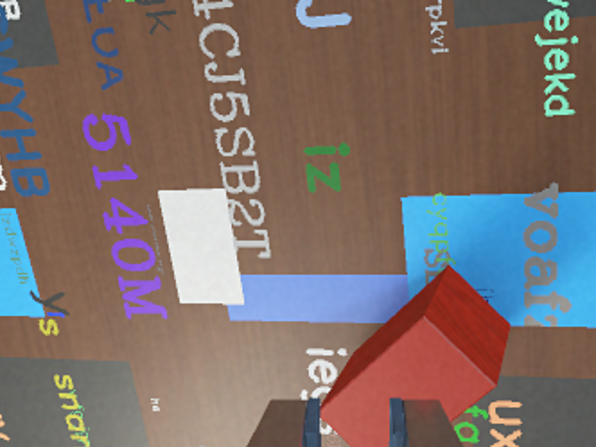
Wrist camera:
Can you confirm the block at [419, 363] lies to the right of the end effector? yes
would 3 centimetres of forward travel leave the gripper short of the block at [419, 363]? no
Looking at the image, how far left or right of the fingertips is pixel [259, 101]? That's 2.2 centimetres left.
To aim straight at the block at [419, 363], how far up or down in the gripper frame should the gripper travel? Should be 0.5 centimetres up.
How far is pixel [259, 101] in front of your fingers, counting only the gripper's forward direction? About 5.6 centimetres along the axis.
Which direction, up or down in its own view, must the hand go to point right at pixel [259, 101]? Go up to aim at pixel [259, 101].
